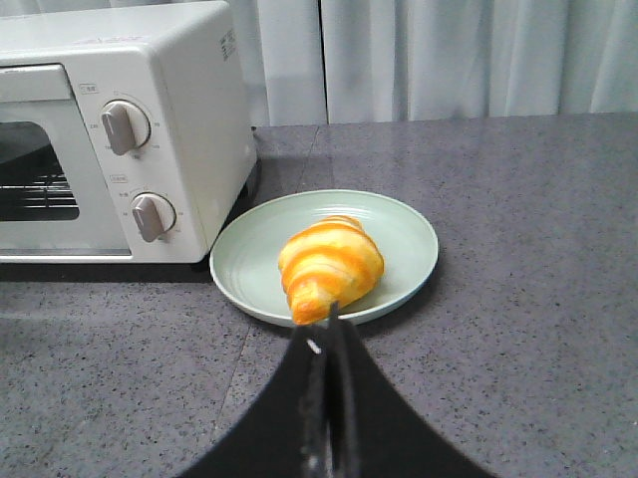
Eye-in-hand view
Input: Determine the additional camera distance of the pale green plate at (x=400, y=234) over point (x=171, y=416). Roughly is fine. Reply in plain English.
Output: I'd say 14 cm.
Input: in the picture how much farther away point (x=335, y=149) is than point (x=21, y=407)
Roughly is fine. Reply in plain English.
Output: That's about 33 cm.
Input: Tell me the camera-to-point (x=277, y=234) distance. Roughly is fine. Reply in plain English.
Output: Around 48 cm.
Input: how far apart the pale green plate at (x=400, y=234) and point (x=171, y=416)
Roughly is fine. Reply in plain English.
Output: Estimated: 25 cm.
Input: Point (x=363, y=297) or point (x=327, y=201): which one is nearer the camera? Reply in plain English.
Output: Looks like point (x=363, y=297).
